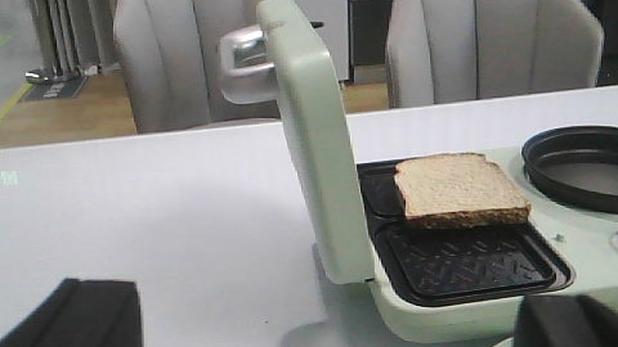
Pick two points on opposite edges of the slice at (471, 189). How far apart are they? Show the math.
Actual size ~ 10.4 cm
Opposite edges: (400, 193), (517, 187)
Size in the image = sqrt((517 - 400)**2 + (193 - 187)**2) = 117 px
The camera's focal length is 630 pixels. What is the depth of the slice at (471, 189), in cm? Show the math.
Distance = focal length * actual size / size in the image = 630 * 10.4 / 117 = 56.0 cm
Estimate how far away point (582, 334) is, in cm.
9.5
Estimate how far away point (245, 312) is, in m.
0.539
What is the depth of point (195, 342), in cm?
50.8
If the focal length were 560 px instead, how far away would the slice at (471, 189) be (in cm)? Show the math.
Distance = focal length * actual size / size in the image = 560 * 10.4 / 117 = 49.8 cm
